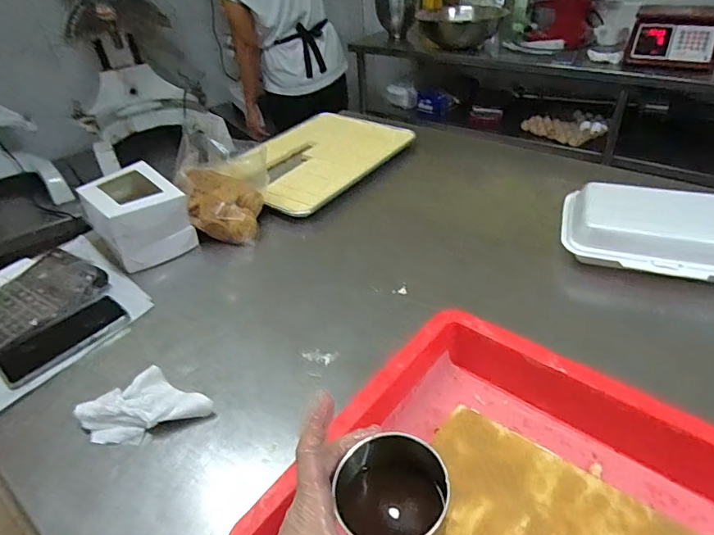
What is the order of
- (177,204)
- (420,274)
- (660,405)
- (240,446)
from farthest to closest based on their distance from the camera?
(177,204)
(420,274)
(240,446)
(660,405)

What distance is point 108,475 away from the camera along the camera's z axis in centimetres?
53.4

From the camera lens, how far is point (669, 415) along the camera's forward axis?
450 mm

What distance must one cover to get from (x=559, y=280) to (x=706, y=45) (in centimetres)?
134.7

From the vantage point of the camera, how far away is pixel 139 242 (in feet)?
2.693

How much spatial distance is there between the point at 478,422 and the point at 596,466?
12.7 centimetres

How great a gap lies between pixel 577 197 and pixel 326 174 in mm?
537

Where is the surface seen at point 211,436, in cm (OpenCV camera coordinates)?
(-17.3, 20.0, 56.2)

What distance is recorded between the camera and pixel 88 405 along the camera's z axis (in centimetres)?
58.8

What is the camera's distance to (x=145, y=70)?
7.148 ft

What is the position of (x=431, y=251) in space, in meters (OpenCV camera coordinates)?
(0.131, -0.028, 0.807)

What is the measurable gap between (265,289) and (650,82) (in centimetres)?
169.0

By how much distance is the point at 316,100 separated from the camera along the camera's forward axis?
6.583 ft

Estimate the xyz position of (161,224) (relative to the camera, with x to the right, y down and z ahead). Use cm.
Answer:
(-34.9, -7.7, 83.7)

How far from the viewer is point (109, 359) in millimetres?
682

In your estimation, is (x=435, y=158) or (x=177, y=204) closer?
(x=177, y=204)

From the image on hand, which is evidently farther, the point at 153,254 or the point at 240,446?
the point at 153,254

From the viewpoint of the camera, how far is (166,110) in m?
2.366

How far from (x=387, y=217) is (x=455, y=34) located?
1473mm

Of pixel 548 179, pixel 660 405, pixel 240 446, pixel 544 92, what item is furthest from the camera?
pixel 544 92

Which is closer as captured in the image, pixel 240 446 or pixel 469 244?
pixel 240 446

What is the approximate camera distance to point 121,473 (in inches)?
21.16

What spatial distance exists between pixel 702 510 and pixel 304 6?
1894 millimetres
